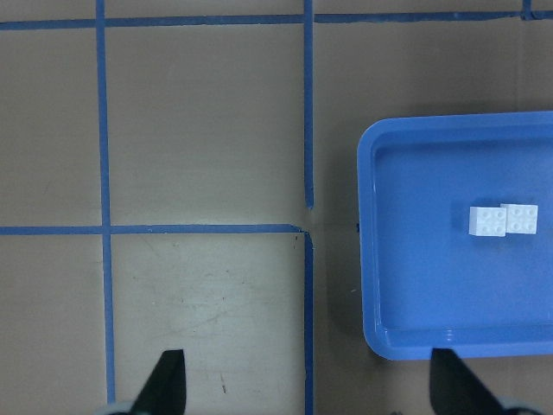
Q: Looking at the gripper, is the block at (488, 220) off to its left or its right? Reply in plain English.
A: The block at (488, 220) lies to the gripper's right.
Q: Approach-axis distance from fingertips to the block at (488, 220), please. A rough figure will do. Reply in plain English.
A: The forward offset of the block at (488, 220) from the gripper's fingertips along the gripper's axis is 29 centimetres.
